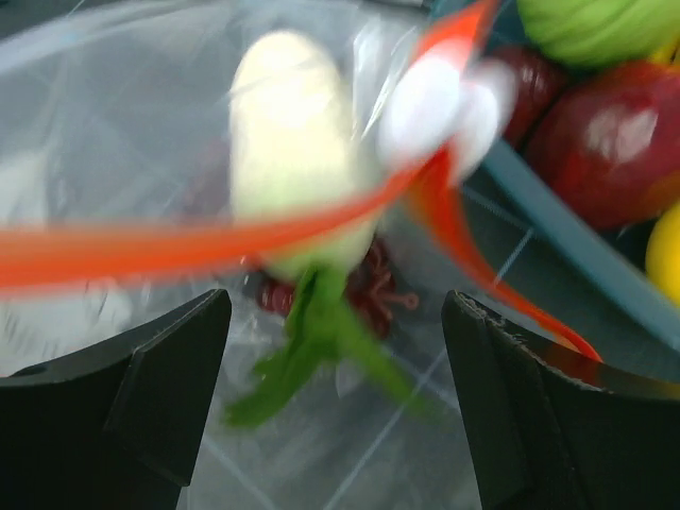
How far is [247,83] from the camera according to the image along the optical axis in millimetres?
172

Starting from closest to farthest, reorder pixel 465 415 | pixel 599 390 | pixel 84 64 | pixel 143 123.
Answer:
1. pixel 599 390
2. pixel 465 415
3. pixel 143 123
4. pixel 84 64

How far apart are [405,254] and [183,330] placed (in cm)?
16.8

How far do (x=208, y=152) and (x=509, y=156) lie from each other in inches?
8.16

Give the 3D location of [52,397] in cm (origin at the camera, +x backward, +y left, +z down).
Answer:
(-6.0, 4.2, 2.1)

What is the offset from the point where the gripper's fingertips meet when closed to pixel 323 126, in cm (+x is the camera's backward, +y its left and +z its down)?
(-0.9, 0.4, -6.7)

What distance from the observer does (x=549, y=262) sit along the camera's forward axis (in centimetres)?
23.8

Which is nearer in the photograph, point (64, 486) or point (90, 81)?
point (64, 486)

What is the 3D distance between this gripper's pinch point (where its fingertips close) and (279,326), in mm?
115

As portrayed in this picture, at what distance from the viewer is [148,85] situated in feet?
1.059

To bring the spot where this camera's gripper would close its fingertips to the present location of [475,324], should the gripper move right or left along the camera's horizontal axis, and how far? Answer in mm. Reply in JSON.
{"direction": "right", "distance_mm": 41}

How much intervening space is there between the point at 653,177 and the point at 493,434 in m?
0.151

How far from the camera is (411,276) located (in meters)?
0.250

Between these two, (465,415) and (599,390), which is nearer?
(599,390)

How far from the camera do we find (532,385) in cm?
8.2

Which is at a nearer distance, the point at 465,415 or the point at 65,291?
the point at 465,415

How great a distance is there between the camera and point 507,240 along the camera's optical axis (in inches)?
9.68

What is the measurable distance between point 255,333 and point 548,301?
173mm

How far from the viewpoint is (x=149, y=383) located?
9.0 cm

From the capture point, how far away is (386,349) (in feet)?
0.791

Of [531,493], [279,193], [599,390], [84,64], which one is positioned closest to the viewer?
[599,390]

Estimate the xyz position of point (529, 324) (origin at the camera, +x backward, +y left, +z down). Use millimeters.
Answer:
(-231, -105, 39)

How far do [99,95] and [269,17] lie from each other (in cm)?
14.9

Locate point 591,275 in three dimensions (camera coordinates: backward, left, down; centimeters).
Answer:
(-16.3, -9.9, 0.8)

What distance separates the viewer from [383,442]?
228 mm

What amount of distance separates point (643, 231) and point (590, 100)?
91mm

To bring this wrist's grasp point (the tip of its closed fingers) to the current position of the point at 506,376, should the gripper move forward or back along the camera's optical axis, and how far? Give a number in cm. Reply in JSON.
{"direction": "back", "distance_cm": 5.5}
